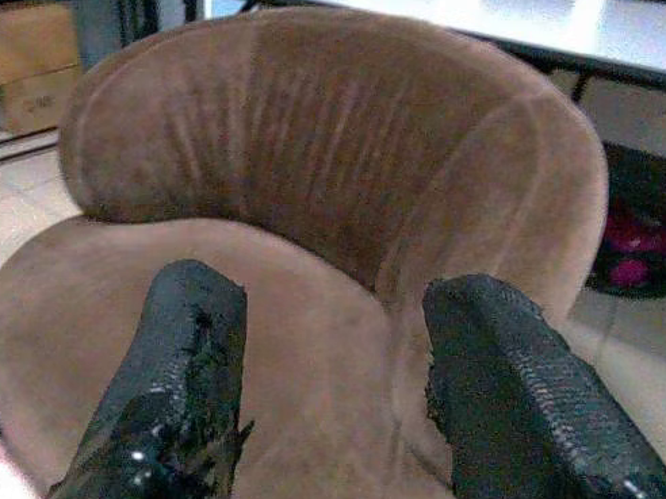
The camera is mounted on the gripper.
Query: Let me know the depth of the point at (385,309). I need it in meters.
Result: 0.786
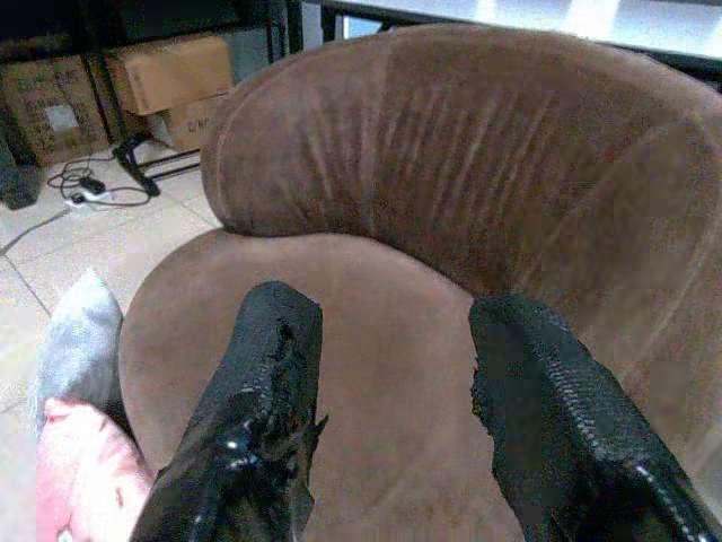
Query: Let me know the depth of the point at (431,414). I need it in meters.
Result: 0.514
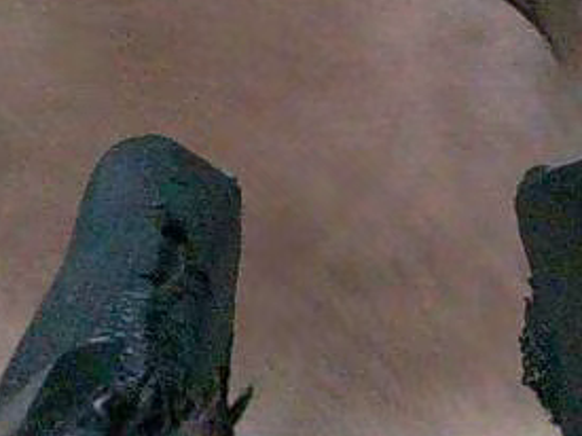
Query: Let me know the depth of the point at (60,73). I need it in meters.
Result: 0.519
